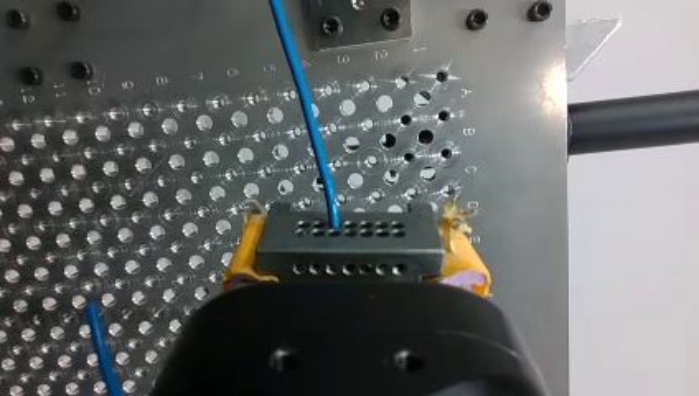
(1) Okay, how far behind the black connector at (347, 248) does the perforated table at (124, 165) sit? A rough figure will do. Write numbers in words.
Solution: eighteen centimetres
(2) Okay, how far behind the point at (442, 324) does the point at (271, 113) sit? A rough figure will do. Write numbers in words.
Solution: twenty centimetres
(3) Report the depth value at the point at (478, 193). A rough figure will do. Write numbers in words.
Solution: twenty-nine centimetres
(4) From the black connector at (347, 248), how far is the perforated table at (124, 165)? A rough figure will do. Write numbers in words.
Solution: twenty-three centimetres
